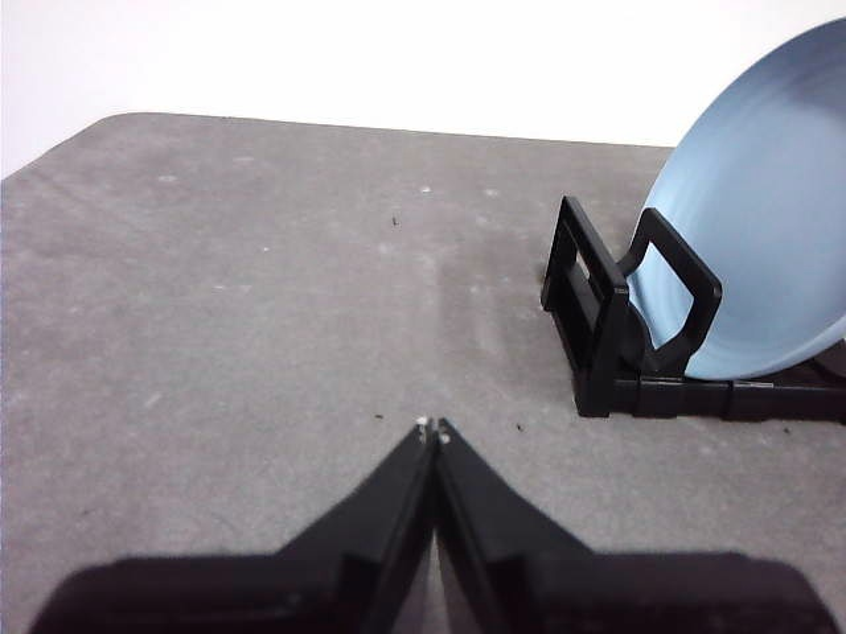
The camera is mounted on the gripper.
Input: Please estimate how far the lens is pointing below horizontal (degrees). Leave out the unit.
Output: 33
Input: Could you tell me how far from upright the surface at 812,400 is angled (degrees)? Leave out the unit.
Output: 11
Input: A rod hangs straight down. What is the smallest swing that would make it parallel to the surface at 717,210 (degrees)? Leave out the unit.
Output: 27
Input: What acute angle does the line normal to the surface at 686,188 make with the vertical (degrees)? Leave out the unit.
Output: 53
